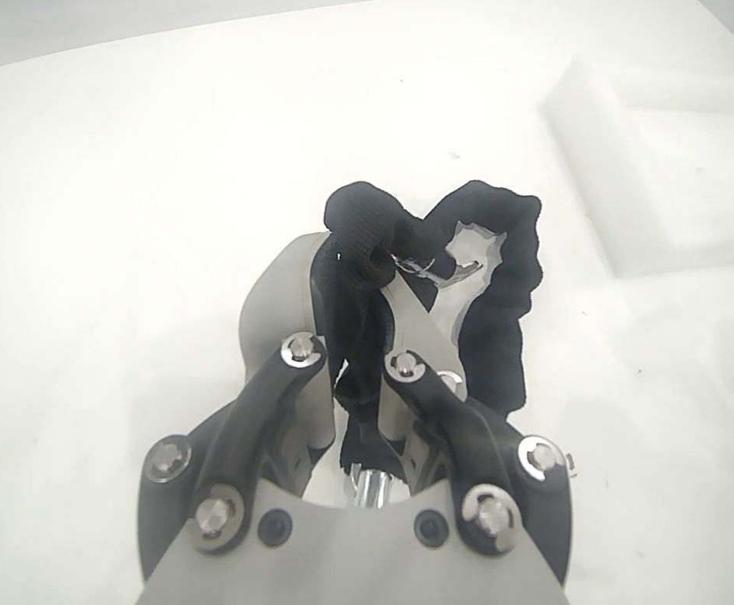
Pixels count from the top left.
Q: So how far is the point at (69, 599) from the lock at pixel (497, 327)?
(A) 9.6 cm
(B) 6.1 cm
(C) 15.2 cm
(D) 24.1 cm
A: D
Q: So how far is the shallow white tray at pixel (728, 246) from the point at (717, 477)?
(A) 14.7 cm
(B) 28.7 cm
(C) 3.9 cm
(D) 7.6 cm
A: A
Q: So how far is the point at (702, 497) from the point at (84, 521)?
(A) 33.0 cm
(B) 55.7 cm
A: A
